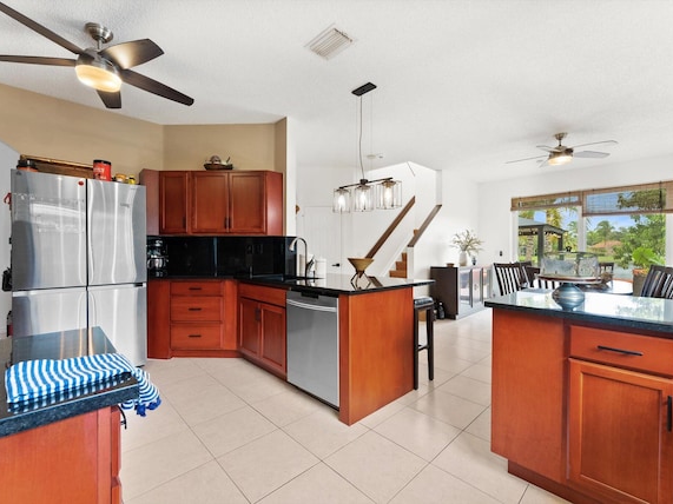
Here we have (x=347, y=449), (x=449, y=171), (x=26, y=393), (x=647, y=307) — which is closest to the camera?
(x=26, y=393)

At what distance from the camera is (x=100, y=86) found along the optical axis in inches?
82.7

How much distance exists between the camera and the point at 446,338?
13.8ft

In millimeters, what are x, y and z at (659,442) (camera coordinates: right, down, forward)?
(1277, 753, 1241)

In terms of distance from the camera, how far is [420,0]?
1882mm

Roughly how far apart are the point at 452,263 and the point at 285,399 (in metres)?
4.59

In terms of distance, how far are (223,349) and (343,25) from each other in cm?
317

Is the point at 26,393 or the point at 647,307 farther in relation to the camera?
the point at 647,307

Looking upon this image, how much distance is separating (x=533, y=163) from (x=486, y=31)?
4185mm

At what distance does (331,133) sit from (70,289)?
3321 mm

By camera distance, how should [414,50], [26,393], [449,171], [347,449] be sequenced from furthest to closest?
[449,171] > [414,50] > [347,449] > [26,393]

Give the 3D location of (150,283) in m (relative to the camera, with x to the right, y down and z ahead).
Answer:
(-1.99, 0.33, 3.38)

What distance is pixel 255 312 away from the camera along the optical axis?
3.12 m

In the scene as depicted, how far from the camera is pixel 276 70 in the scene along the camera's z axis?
105 inches

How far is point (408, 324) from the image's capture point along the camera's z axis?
263cm

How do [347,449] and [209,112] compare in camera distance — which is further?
[209,112]

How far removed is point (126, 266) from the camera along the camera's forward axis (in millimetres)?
3040

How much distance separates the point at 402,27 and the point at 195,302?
3.13 metres

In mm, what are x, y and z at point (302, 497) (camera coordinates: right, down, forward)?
(-169, 1213, 1558)

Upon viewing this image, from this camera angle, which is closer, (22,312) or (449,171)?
(22,312)

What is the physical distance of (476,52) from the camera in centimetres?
241

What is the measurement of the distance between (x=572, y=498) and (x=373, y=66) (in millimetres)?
3034

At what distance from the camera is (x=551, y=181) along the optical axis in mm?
6278
